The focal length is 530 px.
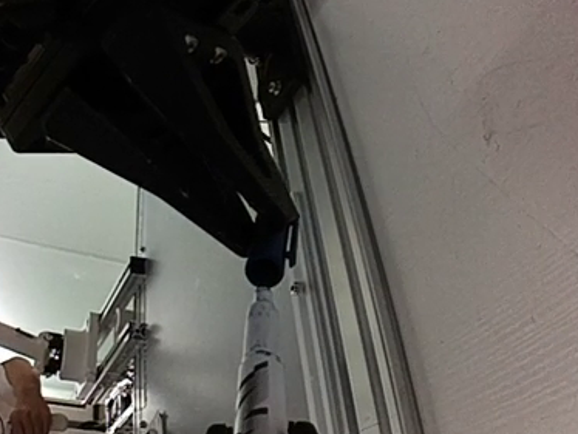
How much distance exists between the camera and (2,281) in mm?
1847

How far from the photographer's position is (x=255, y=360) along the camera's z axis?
113 millimetres

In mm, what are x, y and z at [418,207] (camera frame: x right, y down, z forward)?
(81, -5, 328)

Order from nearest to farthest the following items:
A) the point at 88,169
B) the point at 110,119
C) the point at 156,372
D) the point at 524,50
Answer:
1. the point at 110,119
2. the point at 524,50
3. the point at 156,372
4. the point at 88,169

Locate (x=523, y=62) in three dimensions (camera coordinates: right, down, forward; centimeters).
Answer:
(13.1, -8.3, 26.7)

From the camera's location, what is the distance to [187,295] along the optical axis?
2.134 feet

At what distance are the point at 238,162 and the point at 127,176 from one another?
1.39 inches

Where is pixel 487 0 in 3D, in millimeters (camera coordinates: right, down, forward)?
(125, -132, 295)

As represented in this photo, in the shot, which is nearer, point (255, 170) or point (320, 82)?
point (255, 170)

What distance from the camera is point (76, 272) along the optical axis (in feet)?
6.053

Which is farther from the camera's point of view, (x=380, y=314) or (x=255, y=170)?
(x=380, y=314)

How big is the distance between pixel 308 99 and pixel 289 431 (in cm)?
39.7

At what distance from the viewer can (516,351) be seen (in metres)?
0.242

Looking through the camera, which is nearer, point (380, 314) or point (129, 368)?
point (380, 314)

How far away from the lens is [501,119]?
0.905 ft

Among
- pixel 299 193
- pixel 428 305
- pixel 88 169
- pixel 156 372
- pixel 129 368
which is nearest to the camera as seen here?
pixel 428 305

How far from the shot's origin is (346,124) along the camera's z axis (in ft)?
1.370

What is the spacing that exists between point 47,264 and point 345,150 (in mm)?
1665

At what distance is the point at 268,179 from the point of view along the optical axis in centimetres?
16.5

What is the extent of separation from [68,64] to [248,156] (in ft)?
0.206

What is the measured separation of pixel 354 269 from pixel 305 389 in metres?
0.099

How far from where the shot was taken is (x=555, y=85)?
24.5 cm

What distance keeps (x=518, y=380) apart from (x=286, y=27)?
1.337ft
